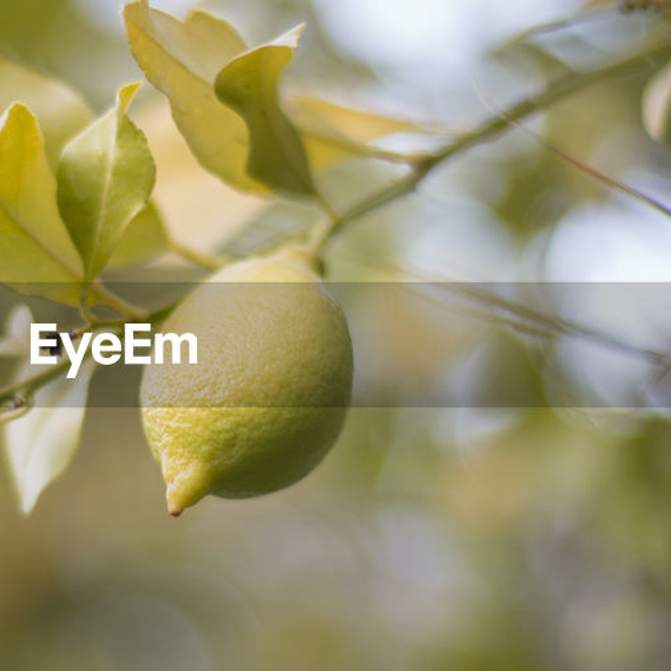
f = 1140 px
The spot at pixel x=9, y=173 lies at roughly 317 mm from the camera.
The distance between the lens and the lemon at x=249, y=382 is 308 mm.
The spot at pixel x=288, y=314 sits 313 mm from the camera.
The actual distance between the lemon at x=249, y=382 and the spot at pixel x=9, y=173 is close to 88 mm.
